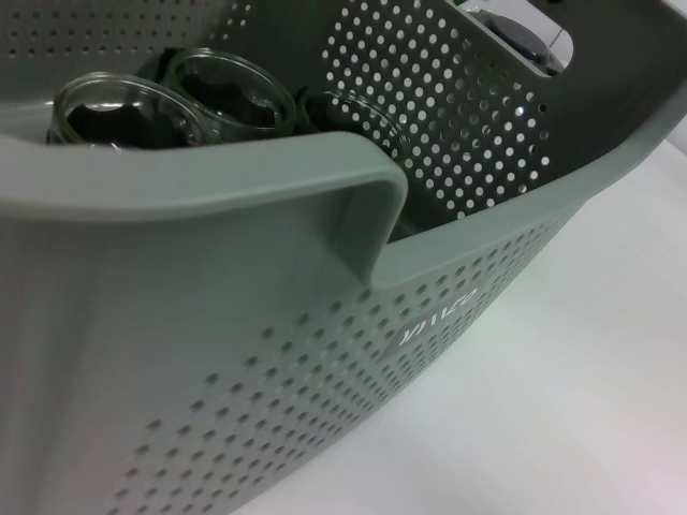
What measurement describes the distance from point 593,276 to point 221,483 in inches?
15.32

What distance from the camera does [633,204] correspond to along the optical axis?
25.15 inches

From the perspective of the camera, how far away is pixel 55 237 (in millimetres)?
73

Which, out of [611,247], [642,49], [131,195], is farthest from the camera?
[611,247]

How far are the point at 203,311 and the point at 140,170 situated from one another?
0.136ft

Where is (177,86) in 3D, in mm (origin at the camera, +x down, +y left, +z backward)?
(-94, 85, -351)

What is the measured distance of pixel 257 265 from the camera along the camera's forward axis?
106 millimetres

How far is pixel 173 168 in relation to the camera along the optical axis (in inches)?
2.84

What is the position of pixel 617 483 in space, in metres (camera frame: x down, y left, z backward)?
(0.120, -0.152, -0.357)

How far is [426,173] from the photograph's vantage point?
419 mm

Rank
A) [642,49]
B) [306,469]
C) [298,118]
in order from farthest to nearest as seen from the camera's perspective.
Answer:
[298,118] → [642,49] → [306,469]

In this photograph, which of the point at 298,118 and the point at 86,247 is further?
the point at 298,118

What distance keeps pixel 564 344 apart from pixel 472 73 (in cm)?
18.2

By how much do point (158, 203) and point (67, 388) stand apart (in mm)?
48

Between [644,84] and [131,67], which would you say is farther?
[131,67]

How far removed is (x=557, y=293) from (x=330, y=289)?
0.367 meters

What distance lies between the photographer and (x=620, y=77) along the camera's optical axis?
1.089 feet

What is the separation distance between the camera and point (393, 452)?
1.005ft

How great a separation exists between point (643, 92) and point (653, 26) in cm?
3.1

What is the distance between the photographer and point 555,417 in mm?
372

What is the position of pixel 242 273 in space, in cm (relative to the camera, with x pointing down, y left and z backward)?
(0.2, 1.5, -10.5)

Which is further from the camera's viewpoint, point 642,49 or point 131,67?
point 131,67

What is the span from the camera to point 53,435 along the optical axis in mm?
109
